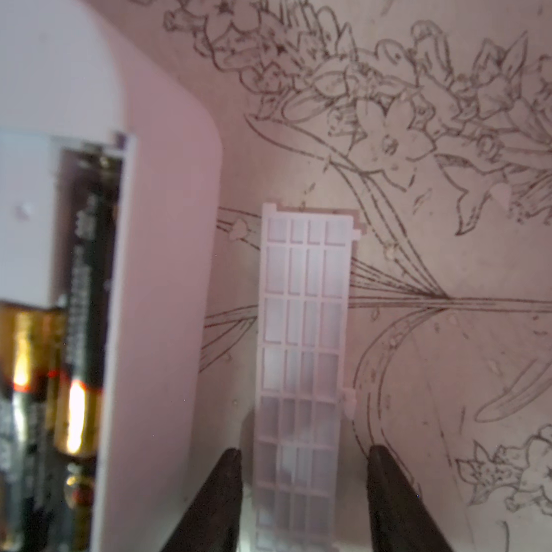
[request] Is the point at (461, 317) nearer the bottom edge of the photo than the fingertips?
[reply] no
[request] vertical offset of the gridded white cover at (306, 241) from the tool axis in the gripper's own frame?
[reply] up by 0.055 m
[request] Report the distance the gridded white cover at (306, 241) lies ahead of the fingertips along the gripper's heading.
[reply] 0.024 m
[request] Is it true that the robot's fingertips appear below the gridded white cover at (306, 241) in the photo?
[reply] yes
